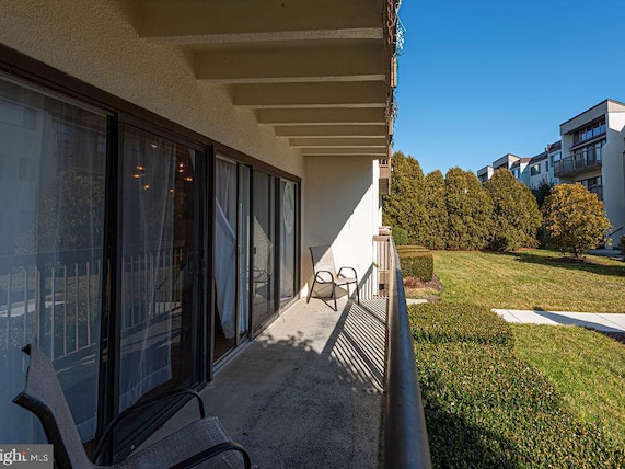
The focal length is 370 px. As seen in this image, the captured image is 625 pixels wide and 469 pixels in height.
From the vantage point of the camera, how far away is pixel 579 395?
11.5 feet

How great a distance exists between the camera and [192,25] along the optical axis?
2.16 m

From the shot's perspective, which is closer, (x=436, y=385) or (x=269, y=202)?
(x=436, y=385)

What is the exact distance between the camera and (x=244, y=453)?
132 centimetres

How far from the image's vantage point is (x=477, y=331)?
4.05 m

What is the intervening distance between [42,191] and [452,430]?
2.63 meters

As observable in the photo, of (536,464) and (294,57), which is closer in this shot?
(536,464)

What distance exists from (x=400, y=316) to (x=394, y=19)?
5.06 feet

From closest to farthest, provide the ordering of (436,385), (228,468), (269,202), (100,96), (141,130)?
1. (228,468)
2. (100,96)
3. (141,130)
4. (436,385)
5. (269,202)

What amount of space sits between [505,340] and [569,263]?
431 inches

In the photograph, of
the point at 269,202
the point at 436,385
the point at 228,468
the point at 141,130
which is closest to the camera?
the point at 228,468

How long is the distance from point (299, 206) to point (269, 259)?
1.59 m

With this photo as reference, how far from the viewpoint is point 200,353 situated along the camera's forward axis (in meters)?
3.11

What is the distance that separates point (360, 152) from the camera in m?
6.06

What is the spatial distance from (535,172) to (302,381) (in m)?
34.3

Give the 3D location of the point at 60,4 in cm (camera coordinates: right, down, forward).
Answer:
(-112, -102, 170)

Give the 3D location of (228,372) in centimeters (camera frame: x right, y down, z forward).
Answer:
(-77, 126, 344)

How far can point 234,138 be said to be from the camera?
3.67m

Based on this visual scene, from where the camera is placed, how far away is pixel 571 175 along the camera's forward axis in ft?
72.6

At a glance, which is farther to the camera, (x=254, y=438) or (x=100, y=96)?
(x=254, y=438)

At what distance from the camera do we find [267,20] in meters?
2.07

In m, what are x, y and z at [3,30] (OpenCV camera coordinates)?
(-1.17, -0.78, 1.46)

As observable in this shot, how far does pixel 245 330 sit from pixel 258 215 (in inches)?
53.5
